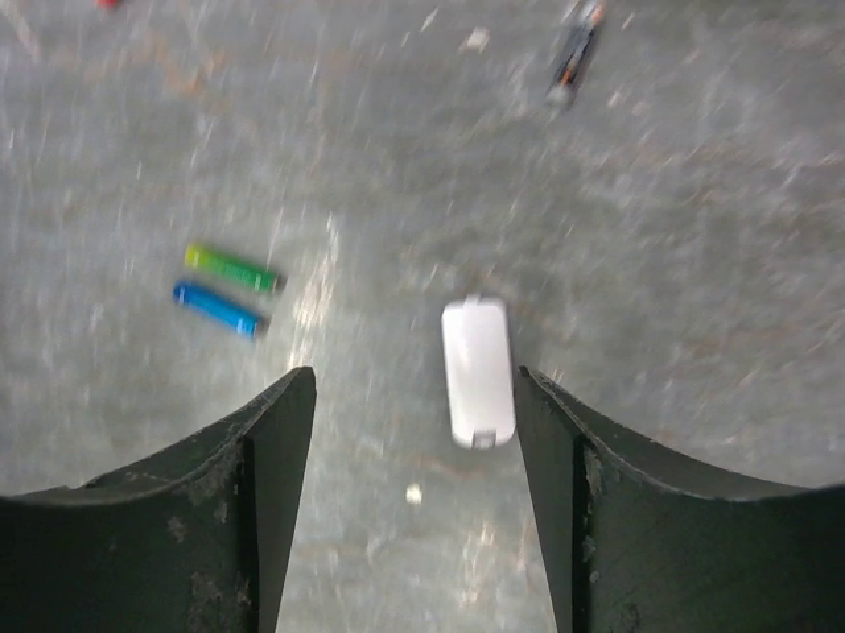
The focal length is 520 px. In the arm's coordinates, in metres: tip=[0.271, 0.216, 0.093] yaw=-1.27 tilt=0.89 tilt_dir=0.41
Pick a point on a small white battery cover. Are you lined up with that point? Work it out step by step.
Small white battery cover: at (477, 346)
Going straight down, the gripper lands at: (436, 357)
Offset right in the image ≈ 0.018 m
Offset up in the image ≈ 0.005 m
Image right, in the arm's axes = (cos(yaw), sin(yaw)) = (cos(-1.27), sin(-1.27)) = (0.296, -0.955)
Image up, in the arm's axes = (-sin(yaw), cos(yaw)) = (0.955, 0.296)
Move = offset right · image right + offset up · image up = 0.018 · (0.296, -0.955) + 0.005 · (0.955, 0.296) = (0.010, -0.016) m
New position = tip + move = (0.271, 0.216) + (0.010, -0.016) = (0.281, 0.200) m
Distance to move = √(0.010² + (-0.016)²) = 0.019 m
Lined up (within 0.02 m)? 0.019 < 0.02, so yes
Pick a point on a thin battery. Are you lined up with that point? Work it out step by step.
Thin battery: at (582, 38)
Going straight down, the gripper lands at: (436, 357)
Offset right in the image ≈ 0.064 m
Offset up in the image ≈ 0.134 m
Image right, in the arm's axes = (cos(yaw), sin(yaw)) = (cos(-1.27), sin(-1.27)) = (0.296, -0.955)
Image up, in the arm's axes = (-sin(yaw), cos(yaw)) = (0.955, 0.296)
Move = offset right · image right + offset up · image up = 0.064 · (0.296, -0.955) + 0.134 · (0.955, 0.296) = (0.147, -0.021) m
New position = tip + move = (0.271, 0.216) + (0.147, -0.021) = (0.418, 0.195) m
Distance to move = √(0.147² + (-0.021)²) = 0.148 m
Lined up (within 0.02 m)? 0.148 ≥ 0.02, so no
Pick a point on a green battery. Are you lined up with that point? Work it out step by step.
Green battery: at (201, 257)
Going straight down, the gripper lands at: (436, 357)
Offset right in the image ≈ -0.104 m
Offset up in the image ≈ 0.045 m
Image right, in the arm's axes = (cos(yaw), sin(yaw)) = (cos(-1.27), sin(-1.27)) = (0.296, -0.955)
Image up, in the arm's axes = (-sin(yaw), cos(yaw)) = (0.955, 0.296)
Move = offset right · image right + offset up · image up = -0.104 · (0.296, -0.955) + 0.045 · (0.955, 0.296) = (0.012, 0.113) m
New position = tip + move = (0.271, 0.216) + (0.012, 0.113) = (0.283, 0.329) m
Distance to move = √(0.012² + 0.113²) = 0.114 m
Lined up (within 0.02 m)? 0.114 ≥ 0.02, so no
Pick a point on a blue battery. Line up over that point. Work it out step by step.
Blue battery: at (192, 296)
Going straight down, the gripper lands at: (436, 357)
Offset right in the image ≈ -0.109 m
Offset up in the image ≈ 0.029 m
Image right, in the arm's axes = (cos(yaw), sin(yaw)) = (cos(-1.27), sin(-1.27)) = (0.296, -0.955)
Image up, in the arm's axes = (-sin(yaw), cos(yaw)) = (0.955, 0.296)
Move = offset right · image right + offset up · image up = -0.109 · (0.296, -0.955) + 0.029 · (0.955, 0.296) = (-0.005, 0.113) m
New position = tip + move = (0.271, 0.216) + (-0.005, 0.113) = (0.266, 0.329) m
Distance to move = √((-0.005)² + 0.113²) = 0.113 m
Lined up before moving (within 0.02 m)? 0.113 ≥ 0.02, so no
